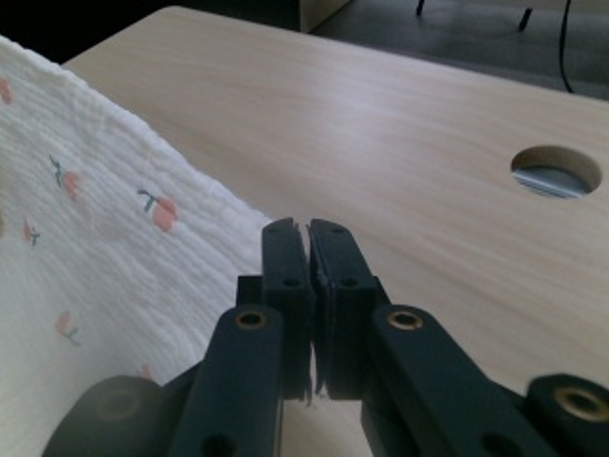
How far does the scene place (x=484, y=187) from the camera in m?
0.28

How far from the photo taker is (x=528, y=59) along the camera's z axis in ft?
4.82

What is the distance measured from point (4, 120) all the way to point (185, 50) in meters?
0.30

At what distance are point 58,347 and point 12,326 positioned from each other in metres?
0.04

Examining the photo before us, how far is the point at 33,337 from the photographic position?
24.2cm

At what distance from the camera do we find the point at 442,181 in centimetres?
28.5

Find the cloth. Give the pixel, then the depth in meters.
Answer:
(82,208), 0.205 meters

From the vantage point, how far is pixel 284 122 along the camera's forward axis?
0.35 metres

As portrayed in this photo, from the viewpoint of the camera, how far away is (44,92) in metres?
0.19

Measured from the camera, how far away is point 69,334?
0.786 ft

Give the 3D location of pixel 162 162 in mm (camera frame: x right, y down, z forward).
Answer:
(-56, -26, 158)

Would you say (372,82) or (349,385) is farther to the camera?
(372,82)

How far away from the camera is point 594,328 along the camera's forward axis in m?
0.21

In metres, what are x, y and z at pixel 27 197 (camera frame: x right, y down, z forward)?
(-0.177, -0.020, 0.248)

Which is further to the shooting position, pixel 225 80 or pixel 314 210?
pixel 225 80

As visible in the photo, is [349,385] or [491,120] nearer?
[349,385]

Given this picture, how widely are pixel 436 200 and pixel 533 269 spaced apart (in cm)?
6.9
